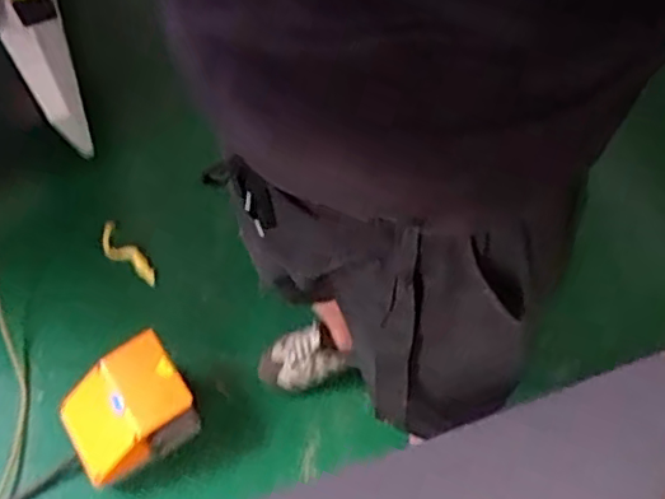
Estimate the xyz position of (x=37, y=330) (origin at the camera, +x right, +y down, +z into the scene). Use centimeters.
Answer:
(-61.2, 16.7, 147.8)

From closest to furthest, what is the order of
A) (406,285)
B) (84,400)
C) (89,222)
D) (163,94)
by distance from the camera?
(406,285)
(84,400)
(89,222)
(163,94)

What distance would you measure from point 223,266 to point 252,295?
116 mm

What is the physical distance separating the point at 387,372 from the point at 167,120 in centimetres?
132.6

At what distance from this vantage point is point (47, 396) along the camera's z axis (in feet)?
4.68

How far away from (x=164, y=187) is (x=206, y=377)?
1.621 ft

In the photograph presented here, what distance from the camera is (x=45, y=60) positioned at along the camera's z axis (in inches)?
47.40

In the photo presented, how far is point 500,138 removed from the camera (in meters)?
0.38

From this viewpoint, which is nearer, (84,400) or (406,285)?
(406,285)

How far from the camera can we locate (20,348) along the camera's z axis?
1.45m

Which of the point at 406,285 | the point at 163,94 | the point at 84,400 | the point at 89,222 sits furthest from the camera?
the point at 163,94

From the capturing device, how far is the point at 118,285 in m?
1.57

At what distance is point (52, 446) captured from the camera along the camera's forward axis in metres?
1.38

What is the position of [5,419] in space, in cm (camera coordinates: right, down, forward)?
(-64.3, 33.4, 140.2)

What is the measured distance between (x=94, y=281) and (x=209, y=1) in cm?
128.5

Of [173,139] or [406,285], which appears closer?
[406,285]

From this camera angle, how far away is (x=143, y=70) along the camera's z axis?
6.048 feet

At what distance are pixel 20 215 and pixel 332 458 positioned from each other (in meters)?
0.85

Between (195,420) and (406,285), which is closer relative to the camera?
(406,285)

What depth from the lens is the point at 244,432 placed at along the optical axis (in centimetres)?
140.3

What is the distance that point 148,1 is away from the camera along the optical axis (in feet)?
6.24

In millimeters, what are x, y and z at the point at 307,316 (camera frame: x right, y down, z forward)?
(-55, 145, 1555)

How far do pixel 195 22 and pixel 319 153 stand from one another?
0.333 ft
